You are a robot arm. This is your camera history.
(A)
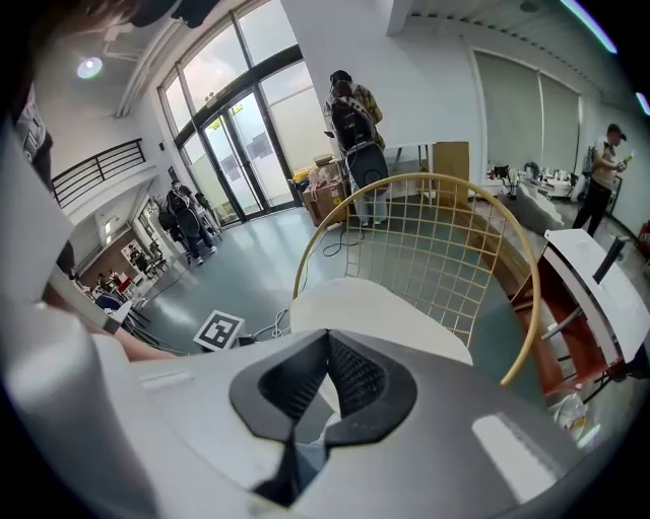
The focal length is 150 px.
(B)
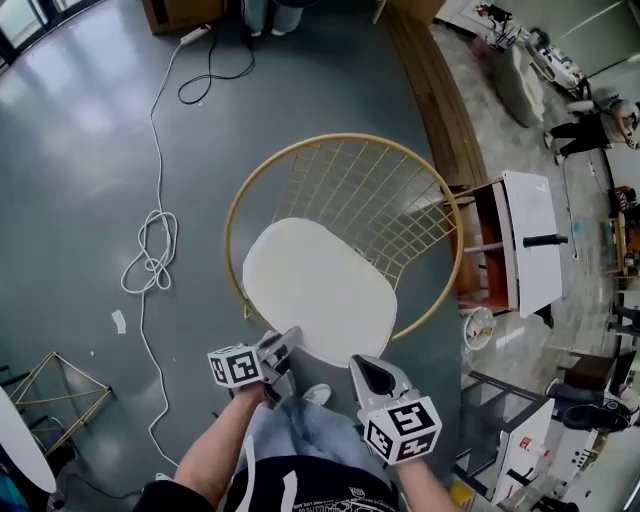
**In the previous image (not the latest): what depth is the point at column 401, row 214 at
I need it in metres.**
approx. 1.75 m

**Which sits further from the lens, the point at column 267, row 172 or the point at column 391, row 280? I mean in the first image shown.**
the point at column 267, row 172

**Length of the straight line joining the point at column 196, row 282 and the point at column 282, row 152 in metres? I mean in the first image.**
approx. 2.55 m

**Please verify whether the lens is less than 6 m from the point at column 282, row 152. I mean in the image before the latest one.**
yep

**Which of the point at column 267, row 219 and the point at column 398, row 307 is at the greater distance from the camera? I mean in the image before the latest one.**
the point at column 267, row 219

